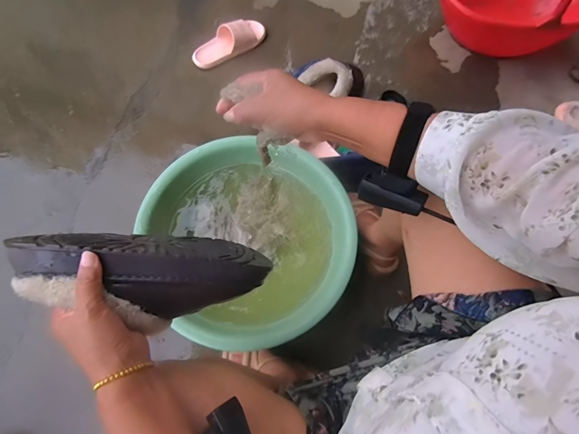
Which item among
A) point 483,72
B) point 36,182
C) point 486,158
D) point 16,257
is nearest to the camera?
point 486,158

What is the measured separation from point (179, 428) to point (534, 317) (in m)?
0.304

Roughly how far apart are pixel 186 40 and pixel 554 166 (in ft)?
3.669

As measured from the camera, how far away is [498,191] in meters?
0.294

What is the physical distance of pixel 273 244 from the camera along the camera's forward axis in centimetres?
77.8

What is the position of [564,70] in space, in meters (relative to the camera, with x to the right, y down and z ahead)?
(0.854, -0.455, 1.050)

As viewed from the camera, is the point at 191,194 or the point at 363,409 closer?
the point at 363,409

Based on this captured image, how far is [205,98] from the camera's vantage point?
3.319 feet

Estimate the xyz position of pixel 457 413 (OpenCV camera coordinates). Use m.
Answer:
(0.104, 0.122, 0.210)

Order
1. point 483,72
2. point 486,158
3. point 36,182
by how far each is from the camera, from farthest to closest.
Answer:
point 483,72 > point 36,182 > point 486,158

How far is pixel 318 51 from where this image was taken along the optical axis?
113.3cm

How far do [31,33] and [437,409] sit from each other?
1509 mm

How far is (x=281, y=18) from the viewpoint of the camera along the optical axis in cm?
111.6

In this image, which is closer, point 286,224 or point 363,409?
point 363,409

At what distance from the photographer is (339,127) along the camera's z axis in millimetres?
347

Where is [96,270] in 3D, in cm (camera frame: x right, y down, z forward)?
(-19.0, 5.3, 33.2)

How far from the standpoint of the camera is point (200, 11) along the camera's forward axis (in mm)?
1128

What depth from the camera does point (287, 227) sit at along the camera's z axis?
79.1 centimetres

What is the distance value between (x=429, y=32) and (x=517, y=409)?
3.944ft

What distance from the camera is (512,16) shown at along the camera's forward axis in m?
1.110

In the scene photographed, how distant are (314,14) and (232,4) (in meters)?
0.275

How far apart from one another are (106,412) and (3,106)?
1.107 m

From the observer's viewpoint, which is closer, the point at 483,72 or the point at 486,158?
the point at 486,158
